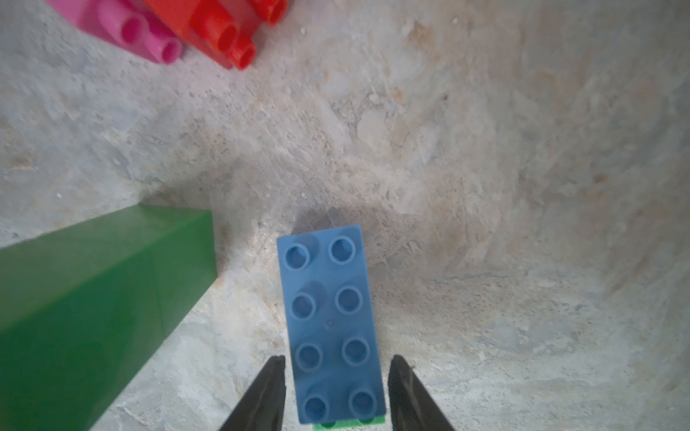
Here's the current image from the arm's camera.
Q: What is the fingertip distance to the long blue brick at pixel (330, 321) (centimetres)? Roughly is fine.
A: about 2 centimetres
